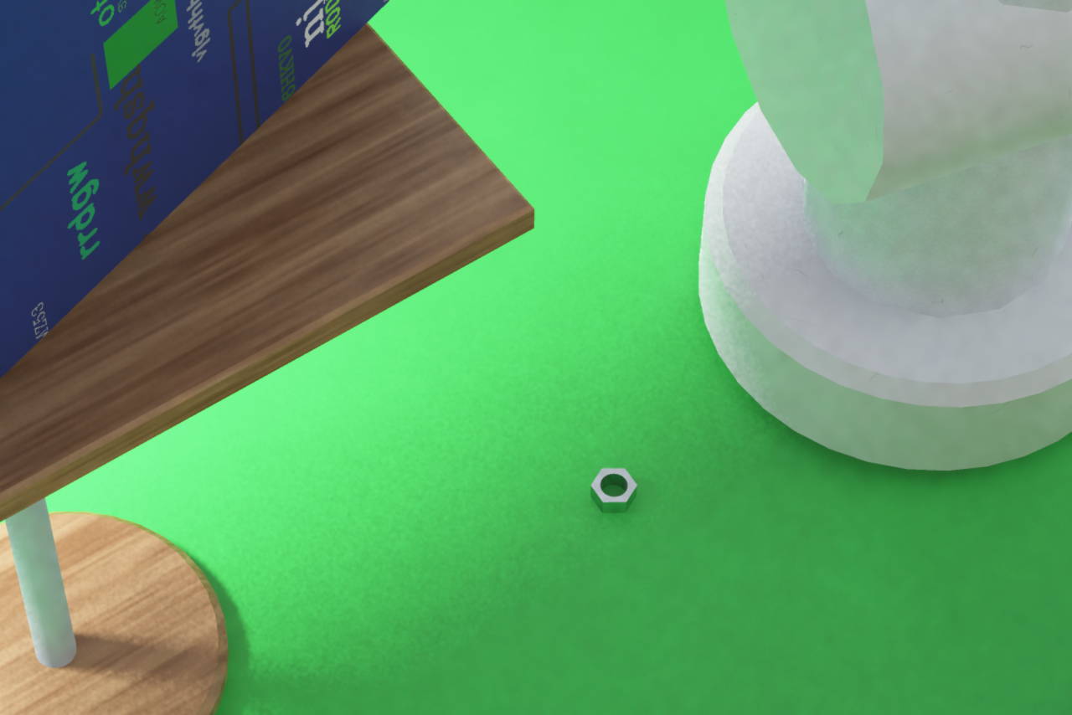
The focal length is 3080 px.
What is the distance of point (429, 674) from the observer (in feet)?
2.341

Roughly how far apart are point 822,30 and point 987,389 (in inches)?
4.39

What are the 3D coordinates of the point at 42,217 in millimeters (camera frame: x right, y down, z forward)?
(-87, -25, 542)

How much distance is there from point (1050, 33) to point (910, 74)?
3.2 centimetres

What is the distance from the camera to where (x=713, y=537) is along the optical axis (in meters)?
0.736

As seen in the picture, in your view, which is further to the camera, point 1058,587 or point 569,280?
point 569,280

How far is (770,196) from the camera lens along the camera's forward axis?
0.753 m

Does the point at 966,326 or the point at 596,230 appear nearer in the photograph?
the point at 966,326

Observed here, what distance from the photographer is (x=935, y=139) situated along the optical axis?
0.648m

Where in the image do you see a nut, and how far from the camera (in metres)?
(613, 480), 0.743 metres

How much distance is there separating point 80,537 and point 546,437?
11.5cm

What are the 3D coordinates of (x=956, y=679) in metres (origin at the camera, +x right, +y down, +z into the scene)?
(0.097, 0.075, 0.715)

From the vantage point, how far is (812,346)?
72.7cm

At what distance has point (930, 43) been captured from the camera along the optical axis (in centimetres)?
63.4

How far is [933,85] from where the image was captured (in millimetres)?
638

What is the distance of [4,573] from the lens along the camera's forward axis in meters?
0.718

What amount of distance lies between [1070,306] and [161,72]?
27.0 cm

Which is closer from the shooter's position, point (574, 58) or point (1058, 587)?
point (1058, 587)
